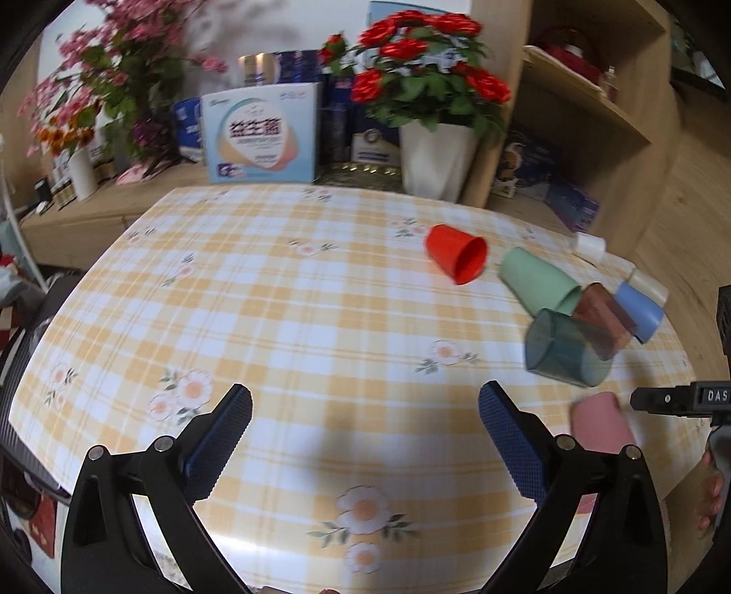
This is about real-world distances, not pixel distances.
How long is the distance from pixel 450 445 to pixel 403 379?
0.243 feet

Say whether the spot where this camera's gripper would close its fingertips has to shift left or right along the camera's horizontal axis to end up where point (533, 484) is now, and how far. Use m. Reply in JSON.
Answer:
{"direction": "right", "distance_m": 0.050}

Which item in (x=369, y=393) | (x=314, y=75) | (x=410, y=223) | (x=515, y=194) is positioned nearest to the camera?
(x=369, y=393)

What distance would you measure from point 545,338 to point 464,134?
0.39 m

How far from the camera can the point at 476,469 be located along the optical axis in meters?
0.19

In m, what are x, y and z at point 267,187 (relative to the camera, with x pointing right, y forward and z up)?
(-0.195, 0.512, 0.235)

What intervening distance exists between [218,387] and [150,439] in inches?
3.35

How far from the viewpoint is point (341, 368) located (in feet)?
0.82

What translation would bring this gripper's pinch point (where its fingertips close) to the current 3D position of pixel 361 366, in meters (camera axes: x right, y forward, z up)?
(-0.002, 0.121, -0.022)

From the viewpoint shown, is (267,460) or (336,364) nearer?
(267,460)

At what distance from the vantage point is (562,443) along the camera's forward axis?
62 mm

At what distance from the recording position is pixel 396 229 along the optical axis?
43.0 cm

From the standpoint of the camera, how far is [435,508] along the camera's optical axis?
0.541 ft

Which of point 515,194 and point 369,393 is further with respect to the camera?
point 515,194

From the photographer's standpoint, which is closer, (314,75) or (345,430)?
(345,430)

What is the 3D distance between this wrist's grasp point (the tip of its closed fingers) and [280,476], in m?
0.12

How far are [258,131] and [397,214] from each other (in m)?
0.37

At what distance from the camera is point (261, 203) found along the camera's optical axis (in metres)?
0.46

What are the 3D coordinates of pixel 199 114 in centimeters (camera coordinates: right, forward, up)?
(-50.9, 61.6, 58.8)

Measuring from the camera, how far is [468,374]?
25.5 cm

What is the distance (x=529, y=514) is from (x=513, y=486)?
33 millimetres

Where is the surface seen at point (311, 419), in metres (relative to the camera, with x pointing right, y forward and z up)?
(-0.042, 0.210, -0.093)

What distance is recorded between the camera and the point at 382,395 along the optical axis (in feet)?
0.76

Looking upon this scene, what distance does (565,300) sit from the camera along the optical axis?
0.31 meters

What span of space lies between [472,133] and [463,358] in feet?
1.36

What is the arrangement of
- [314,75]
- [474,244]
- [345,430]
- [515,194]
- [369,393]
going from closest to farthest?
1. [345,430]
2. [369,393]
3. [474,244]
4. [314,75]
5. [515,194]

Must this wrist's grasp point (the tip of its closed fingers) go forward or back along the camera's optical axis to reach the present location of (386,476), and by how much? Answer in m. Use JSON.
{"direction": "forward", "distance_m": 0.052}
